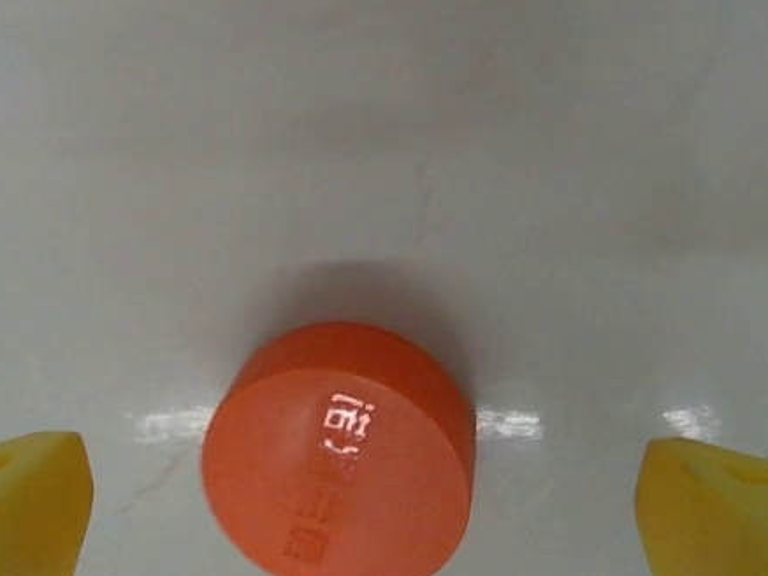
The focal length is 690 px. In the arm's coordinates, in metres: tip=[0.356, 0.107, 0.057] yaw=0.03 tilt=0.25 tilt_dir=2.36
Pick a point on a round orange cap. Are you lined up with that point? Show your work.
Round orange cap: at (341, 459)
Where the gripper would land: (389, 373)
Error right in the picture ≈ -0.009 m
Error up in the picture ≈ -0.017 m
Picture right, in the arm's axes = (cos(yaw), sin(yaw)) = (cos(0.03), sin(0.03)) = (1.000, 0.030)
Picture up, in the arm's axes = (-sin(yaw), cos(yaw)) = (-0.030, 1.000)
Move = error right · picture right + error up · picture up = -0.009 · (1.000, 0.030) + (-0.017) · (-0.030, 1.000) = (-0.008, -0.017) m
Goal = tip + move = (0.356, 0.107) + (-0.008, -0.017) = (0.348, 0.090) m
Distance to move = √((-0.008)² + (-0.017)²) = 0.019 m
Lined up (within 0.02 m)? 0.019 < 0.02, so yes
